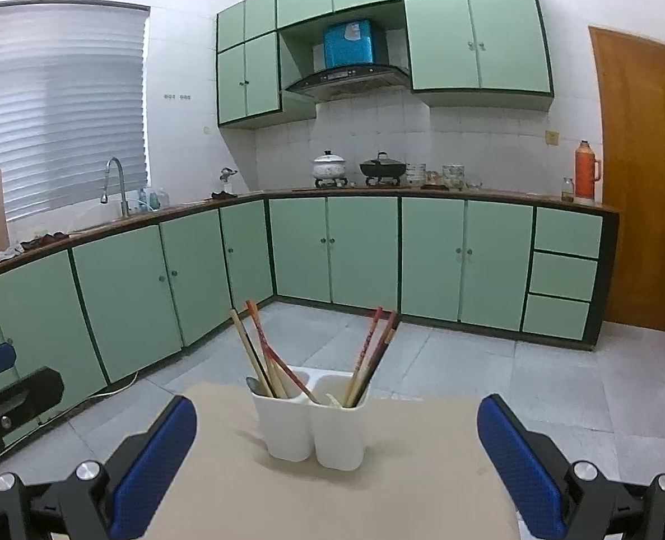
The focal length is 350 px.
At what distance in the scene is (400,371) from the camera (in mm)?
1511

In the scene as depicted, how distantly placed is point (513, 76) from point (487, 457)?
1.773 m

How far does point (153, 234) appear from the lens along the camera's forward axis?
1.513m

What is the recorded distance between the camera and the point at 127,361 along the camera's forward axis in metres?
1.425

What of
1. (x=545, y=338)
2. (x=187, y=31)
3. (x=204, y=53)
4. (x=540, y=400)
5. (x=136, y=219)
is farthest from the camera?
(x=204, y=53)

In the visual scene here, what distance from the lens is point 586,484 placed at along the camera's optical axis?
0.055 metres

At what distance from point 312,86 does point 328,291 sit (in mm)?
1349

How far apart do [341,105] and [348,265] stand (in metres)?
1.241

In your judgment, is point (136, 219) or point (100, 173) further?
point (100, 173)

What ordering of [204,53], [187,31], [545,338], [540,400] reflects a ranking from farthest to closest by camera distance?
[204,53] → [187,31] → [545,338] → [540,400]

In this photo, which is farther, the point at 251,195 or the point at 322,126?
the point at 322,126

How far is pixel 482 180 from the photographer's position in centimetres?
202.8

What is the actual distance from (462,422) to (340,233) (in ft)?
5.413

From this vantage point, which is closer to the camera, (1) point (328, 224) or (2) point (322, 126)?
(1) point (328, 224)

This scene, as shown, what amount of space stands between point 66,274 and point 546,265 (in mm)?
2243

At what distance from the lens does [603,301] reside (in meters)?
1.359

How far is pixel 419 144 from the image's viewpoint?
7.141 feet

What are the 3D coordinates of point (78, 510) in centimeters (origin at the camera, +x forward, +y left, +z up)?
(4.8, 6.0, -5.3)

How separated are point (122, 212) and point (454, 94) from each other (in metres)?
2.011

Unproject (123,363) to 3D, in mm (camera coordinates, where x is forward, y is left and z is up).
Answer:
(1408, 1024, -431)

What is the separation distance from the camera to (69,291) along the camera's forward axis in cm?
116.6

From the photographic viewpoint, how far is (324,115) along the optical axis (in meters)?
2.463

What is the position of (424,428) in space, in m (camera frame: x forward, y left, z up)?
(0.485, -0.145, -0.247)
